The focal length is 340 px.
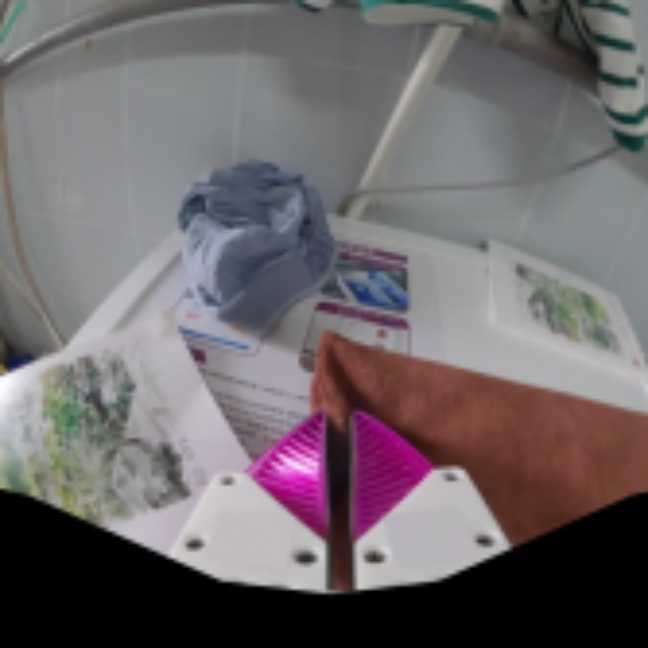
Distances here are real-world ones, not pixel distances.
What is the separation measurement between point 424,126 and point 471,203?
0.117 metres

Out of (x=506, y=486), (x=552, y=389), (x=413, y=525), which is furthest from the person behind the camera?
(x=552, y=389)

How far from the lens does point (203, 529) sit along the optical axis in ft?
0.246

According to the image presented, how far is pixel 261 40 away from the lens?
0.967ft

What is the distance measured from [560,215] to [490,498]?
390mm

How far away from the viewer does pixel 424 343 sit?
0.268m

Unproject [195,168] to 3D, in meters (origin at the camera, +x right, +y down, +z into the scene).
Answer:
(-0.187, -0.219, 0.428)

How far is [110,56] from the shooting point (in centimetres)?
30.9

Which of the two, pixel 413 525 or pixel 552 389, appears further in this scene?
pixel 552 389

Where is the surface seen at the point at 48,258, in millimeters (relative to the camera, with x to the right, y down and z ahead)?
(-711, -143, 639)

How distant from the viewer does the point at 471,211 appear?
39.2cm

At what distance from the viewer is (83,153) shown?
43.3 centimetres

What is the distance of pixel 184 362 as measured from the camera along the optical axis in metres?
0.209

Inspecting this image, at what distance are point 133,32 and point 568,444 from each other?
0.682 m

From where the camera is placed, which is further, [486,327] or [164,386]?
[486,327]

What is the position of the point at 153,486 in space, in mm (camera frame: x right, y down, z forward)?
(-89, 89, 147)

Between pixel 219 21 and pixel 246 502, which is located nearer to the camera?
pixel 246 502

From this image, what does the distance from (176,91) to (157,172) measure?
0.446 feet

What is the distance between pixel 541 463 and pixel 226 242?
0.274 m

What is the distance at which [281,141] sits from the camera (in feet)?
1.257

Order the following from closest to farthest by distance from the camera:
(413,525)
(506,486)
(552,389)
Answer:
(413,525) < (506,486) < (552,389)

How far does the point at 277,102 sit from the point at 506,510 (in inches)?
17.96

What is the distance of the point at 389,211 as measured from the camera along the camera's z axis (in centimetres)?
41.5
